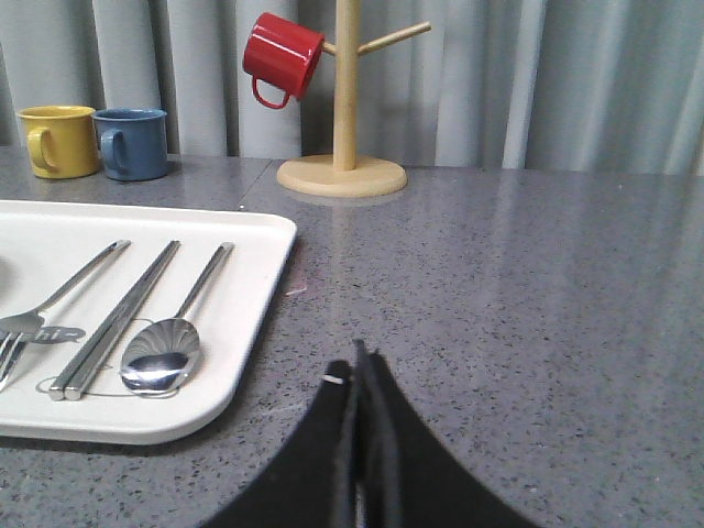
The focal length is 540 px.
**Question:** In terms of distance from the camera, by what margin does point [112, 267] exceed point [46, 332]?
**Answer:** 3.0 in

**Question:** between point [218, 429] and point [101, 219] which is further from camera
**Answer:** Point [101, 219]

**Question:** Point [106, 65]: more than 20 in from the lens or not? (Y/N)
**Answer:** Y

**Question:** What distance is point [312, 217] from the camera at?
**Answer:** 19.8 in

